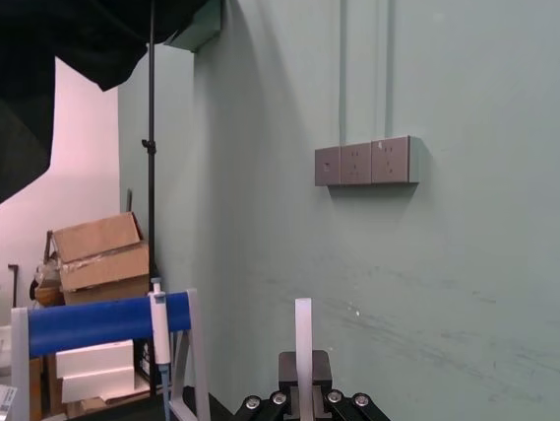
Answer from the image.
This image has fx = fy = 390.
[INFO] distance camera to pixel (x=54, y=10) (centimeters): 103.2
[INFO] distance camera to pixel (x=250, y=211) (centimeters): 123.5
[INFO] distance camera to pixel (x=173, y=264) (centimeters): 179.2
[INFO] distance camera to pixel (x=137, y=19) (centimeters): 110.7
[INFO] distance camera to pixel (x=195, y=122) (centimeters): 156.2
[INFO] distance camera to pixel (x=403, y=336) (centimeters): 76.9
